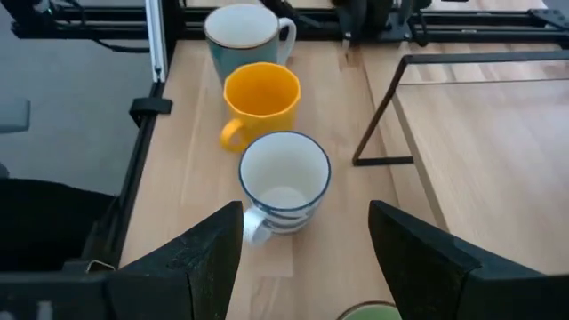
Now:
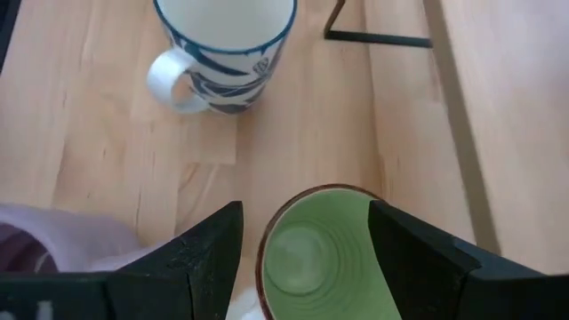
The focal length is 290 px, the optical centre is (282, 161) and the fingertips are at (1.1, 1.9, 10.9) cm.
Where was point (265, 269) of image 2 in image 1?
out of view
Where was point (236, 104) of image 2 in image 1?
[292, 231]
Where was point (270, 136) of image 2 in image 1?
[319, 250]
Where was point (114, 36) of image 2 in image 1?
[200, 182]
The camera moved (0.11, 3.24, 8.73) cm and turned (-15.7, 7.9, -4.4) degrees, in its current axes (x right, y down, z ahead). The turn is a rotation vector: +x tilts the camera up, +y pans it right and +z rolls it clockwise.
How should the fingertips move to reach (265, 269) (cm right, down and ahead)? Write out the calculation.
Match in image 1: out of view, so can't triangulate
Estimated depth ≈ 13.7 cm
Right of the camera = (x - centre x) * depth / focal length = (265 - 282) * 13.7 / 290 = -0.8 cm
Down from the camera = (y - centre y) * depth / focal length = (269 - 161) * 13.7 / 290 = 5.1 cm
Offset = (right, down, depth) - fingertips = (-0.8, 5.1, 13.7) - (1.1, 1.9, 10.9) = (-1.9, 3.2, 2.8) cm
Would closing now pinch that exact spot? no
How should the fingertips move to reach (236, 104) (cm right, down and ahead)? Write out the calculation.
Match in image 1: (292, 231)
Lens distortion: small
Without the rotation = (292, 231) rotated by (15.7, -7.9, 4.4) degrees = (250, 149)
Parallax in y = 149 - 104 = 45 px
Pixels from centre = 149 - 161 = -12 px
Depth = (focal length * move down - pixels from centre * move ahead) / parallax = (290 * 3.24 - (-12) * 8.73) / 45 = (939.6 - (-104.76)) / 45 = 1044.36 / 45 = 23.2 cm
Right of the camera = (x - centre x) * depth / focal length = (236 - 282) * 23.2 / 290 = -3.7 cm
Down from the camera = (y - centre y) * depth / focal length = (104 - 161) * 23.2 / 290 = -4.6 cm
Offset = (right, down, depth) - fingertips = (-3.7, -4.6, 23.2) - (1.1, 1.9, 10.9) = (-4.8, -6.5, 12.3) cm
Would closing now pinch that exact spot? no
